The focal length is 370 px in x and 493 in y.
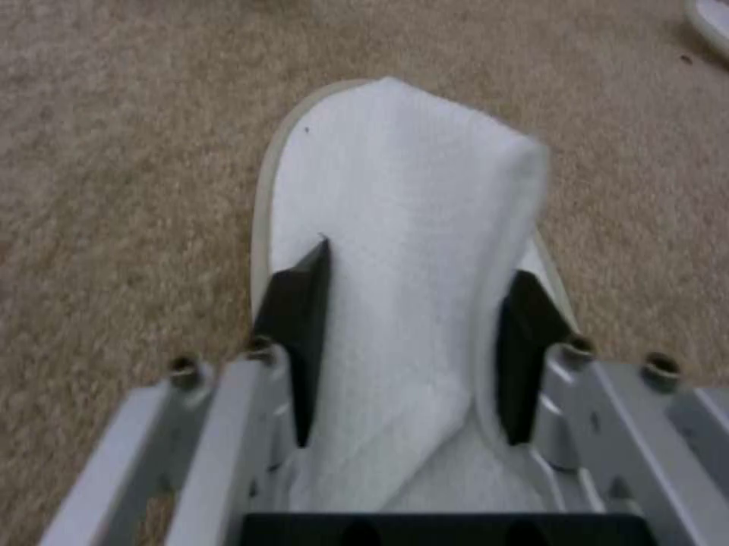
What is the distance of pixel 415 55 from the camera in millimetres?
230

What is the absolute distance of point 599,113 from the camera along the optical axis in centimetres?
23.3

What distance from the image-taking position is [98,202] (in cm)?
13.5

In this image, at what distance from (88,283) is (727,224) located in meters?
0.294

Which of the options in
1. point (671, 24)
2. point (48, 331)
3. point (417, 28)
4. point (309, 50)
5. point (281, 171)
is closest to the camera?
point (48, 331)

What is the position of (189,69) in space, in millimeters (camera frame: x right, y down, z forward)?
(-90, -78, 185)

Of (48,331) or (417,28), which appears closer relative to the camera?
(48,331)

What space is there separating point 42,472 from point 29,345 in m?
0.031

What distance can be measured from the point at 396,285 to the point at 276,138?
0.080 m

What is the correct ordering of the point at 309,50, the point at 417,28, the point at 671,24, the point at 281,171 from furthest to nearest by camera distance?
the point at 671,24 > the point at 417,28 > the point at 309,50 > the point at 281,171

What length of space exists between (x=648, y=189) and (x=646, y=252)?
44mm

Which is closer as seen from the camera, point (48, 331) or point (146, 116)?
point (48, 331)

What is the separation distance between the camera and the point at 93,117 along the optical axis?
157 millimetres

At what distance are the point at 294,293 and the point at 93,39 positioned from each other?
0.173 m

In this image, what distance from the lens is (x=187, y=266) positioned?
5.04 inches

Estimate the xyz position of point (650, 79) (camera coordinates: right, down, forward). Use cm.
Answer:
(21.5, -11.0, 27.3)

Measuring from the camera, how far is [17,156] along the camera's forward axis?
0.140m

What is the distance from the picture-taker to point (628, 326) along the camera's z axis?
0.147 metres

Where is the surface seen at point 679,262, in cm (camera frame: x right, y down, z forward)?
(14.9, -0.4, 17.2)

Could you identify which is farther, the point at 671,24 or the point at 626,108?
the point at 671,24

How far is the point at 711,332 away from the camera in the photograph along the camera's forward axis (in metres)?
0.153

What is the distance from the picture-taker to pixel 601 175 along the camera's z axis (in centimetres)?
19.8

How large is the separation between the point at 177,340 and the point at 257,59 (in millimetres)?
133
